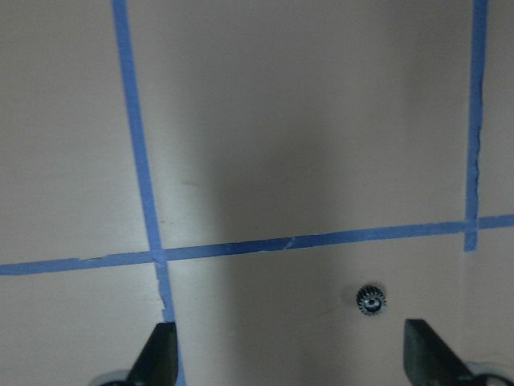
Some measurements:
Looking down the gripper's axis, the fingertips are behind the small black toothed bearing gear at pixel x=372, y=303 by 131 mm.
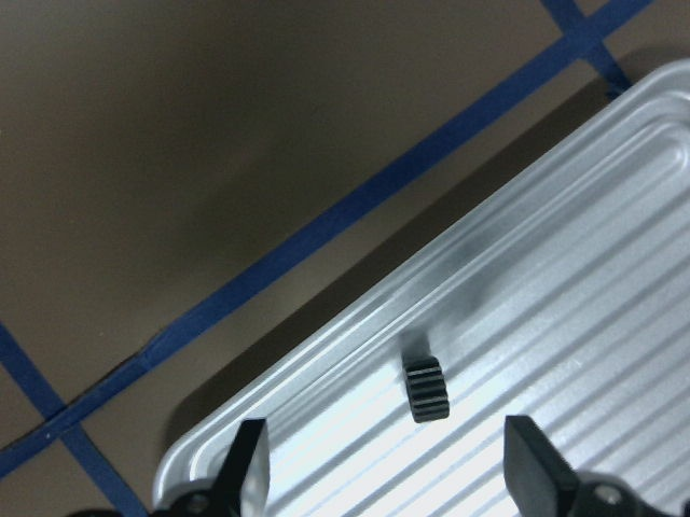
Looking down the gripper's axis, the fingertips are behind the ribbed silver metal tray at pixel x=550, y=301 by 32 mm.
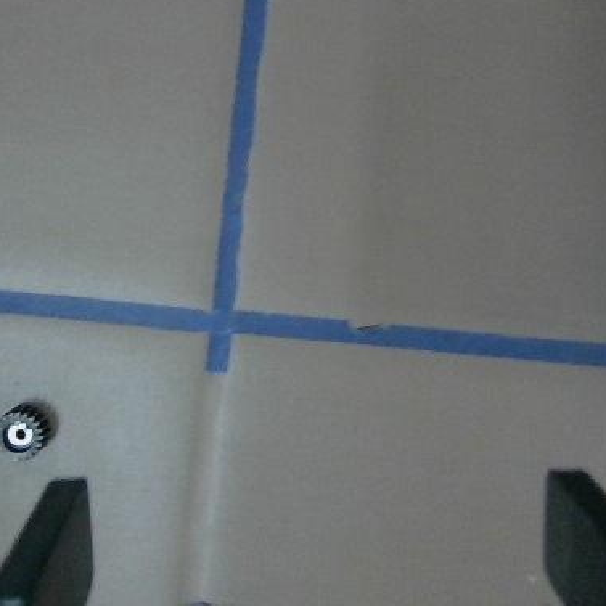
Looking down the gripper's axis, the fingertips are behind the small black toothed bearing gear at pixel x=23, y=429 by 157 mm.
